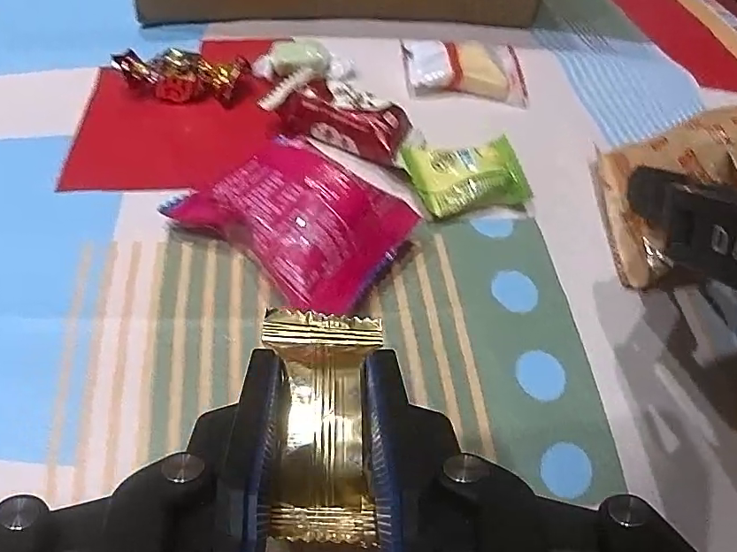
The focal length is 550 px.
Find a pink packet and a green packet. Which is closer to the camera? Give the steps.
Pink packet: at (311, 218), depth ≈ 15.1 cm
Green packet: at (466, 174), depth ≈ 18.9 cm
Compare the depths: 15.1 < 18.9
Closer to the camera: pink packet
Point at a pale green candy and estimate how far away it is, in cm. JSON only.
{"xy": [298, 59], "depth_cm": 23.8}
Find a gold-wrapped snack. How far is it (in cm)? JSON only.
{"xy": [325, 424], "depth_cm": 10.9}
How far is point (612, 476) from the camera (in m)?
0.128
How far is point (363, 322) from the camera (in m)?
0.130
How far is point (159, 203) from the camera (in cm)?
18.7
